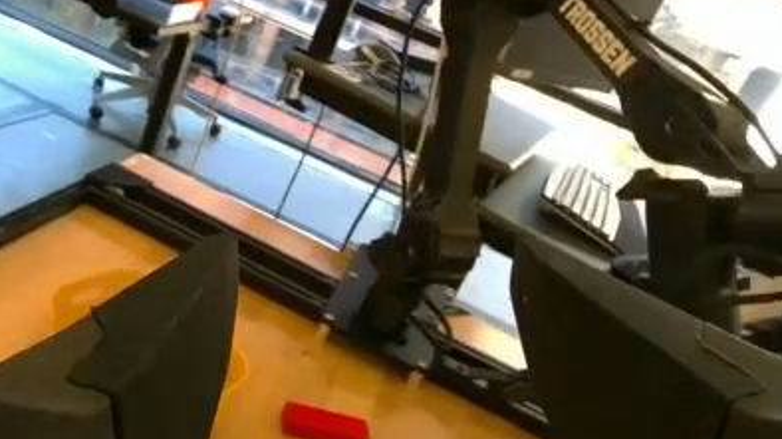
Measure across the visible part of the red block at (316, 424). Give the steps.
Real span ≈ 7.6 cm
Opposite edges: (283, 416), (370, 438)
Span in the image = √((370 − 283)² + (438 − 416)²) = 90 px
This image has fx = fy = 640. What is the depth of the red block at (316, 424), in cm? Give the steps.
Depth = focal length × real span / span in the image = 640 × 7.6 / 90 = 54.0 cm
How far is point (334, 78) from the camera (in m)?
1.13
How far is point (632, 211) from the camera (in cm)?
124.3
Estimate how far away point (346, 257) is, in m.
0.81
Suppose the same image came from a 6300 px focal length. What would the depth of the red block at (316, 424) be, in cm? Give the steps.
Depth = focal length × real span / span in the image = 6300 × 7.6 / 90 = 532.0 cm
